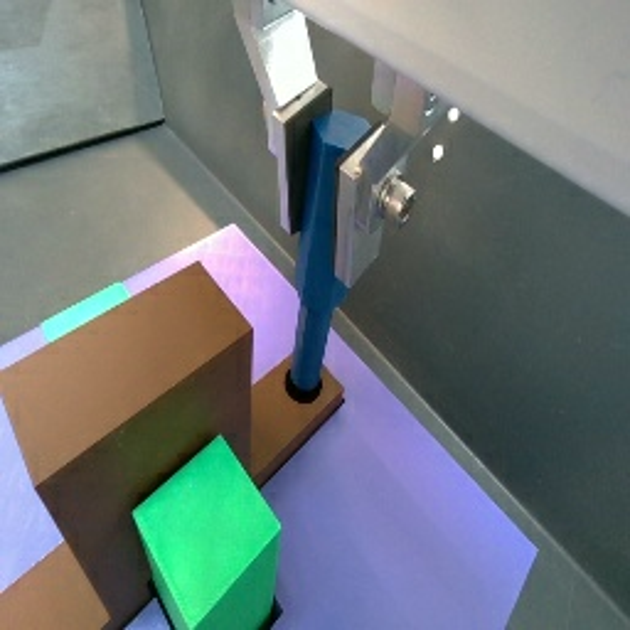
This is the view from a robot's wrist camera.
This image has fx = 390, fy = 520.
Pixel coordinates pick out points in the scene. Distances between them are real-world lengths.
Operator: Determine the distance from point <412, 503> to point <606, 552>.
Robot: 13.1 cm
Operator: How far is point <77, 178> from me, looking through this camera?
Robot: 37.5 cm
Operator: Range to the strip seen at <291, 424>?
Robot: 18.1 cm
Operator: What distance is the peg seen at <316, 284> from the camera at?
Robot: 16.5 cm
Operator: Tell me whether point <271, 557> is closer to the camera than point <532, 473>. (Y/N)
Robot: Y
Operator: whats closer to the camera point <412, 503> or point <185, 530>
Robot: Point <185, 530>
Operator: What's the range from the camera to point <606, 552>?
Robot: 21.5 cm
